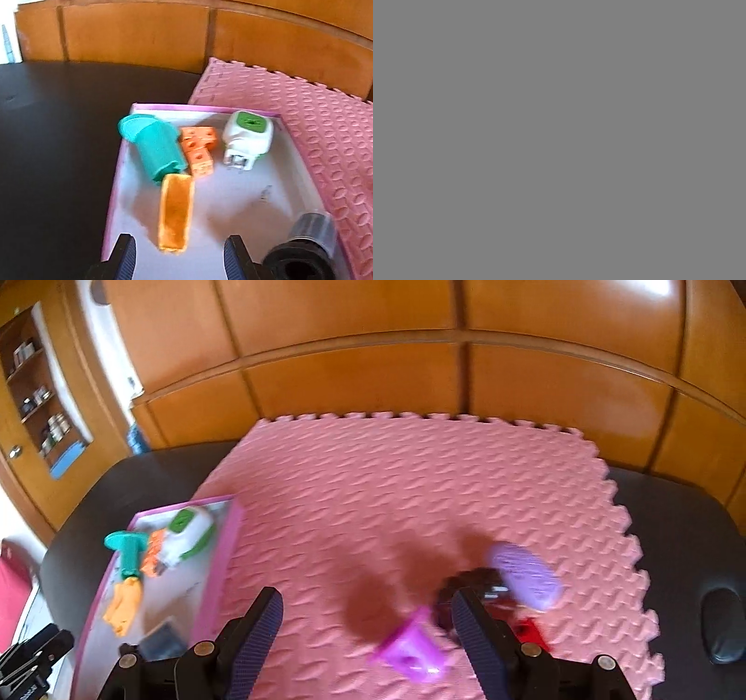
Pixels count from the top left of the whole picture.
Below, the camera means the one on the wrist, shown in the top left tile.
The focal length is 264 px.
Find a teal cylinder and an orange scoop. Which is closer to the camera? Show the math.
Teal cylinder: pixel (157, 149), depth ≈ 24.7 cm
Orange scoop: pixel (176, 216), depth ≈ 21.0 cm
Compare the depths: 21.0 < 24.7
Closer to the camera: orange scoop
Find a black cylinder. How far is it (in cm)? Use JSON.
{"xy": [307, 258], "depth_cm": 15.8}
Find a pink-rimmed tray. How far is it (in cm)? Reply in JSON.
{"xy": [112, 216], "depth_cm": 19.8}
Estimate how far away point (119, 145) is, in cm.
34.6
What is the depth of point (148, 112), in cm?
31.0
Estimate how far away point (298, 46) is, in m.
0.455
